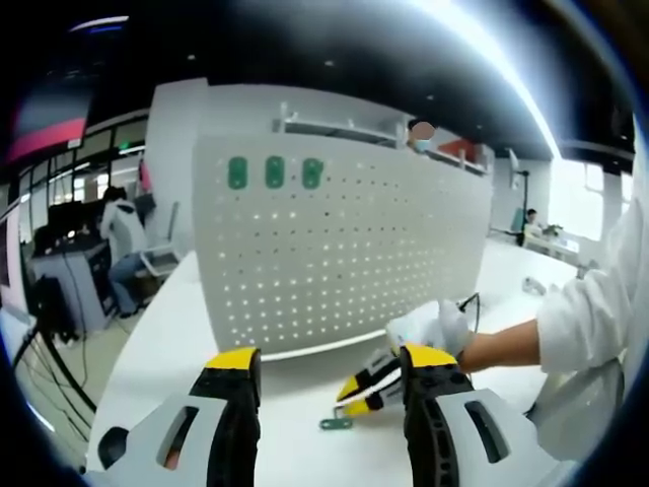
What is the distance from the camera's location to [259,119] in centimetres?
230.4

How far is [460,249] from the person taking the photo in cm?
48.0

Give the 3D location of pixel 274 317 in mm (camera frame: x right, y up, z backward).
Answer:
(-86, -112, -329)

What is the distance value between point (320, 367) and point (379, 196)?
0.312 m

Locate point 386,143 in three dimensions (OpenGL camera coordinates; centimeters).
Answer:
(84.3, 148.3, -273.1)

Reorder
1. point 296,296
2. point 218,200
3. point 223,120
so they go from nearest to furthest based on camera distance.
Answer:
point 218,200 → point 296,296 → point 223,120

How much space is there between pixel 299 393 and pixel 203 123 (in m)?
2.934

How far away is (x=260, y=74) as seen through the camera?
1923mm

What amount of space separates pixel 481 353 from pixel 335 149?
33.6cm

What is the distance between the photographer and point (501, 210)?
3910 millimetres

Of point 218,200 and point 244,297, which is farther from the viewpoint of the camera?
point 244,297

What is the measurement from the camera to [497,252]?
1.165 meters

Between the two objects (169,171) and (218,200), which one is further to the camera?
(169,171)

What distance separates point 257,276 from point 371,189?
224 mm

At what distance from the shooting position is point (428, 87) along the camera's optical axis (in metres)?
2.094

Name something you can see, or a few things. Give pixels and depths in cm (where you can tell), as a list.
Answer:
- white sleeve [593, 304]
- white perforated mounting plate [345, 254]: 34.9 cm
- white table [183, 345]: 33.6 cm

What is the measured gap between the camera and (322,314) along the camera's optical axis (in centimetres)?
36.3

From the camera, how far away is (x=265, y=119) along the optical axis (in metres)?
2.332
